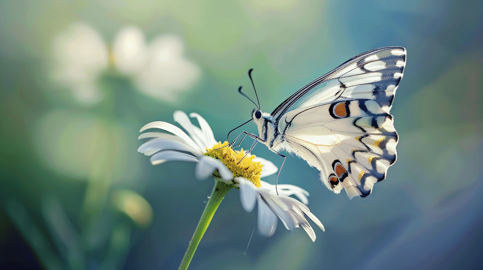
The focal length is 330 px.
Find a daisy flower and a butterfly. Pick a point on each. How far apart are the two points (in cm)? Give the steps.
Daisy flower: pixel (230, 171), depth: about 8.4 cm
Butterfly: pixel (340, 122), depth: about 9.9 cm
Offset in the image plane: about 3.5 cm
Depth offset = 9.9 - 8.4 = 1.5 cm
Distance = sqrt(offset in the image plane^2 + depth offset^2) = sqrt(3.5^2 + 1.5^2) = 3.8 cm
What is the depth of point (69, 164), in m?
0.123
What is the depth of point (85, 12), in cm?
12.9
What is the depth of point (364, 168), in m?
0.095
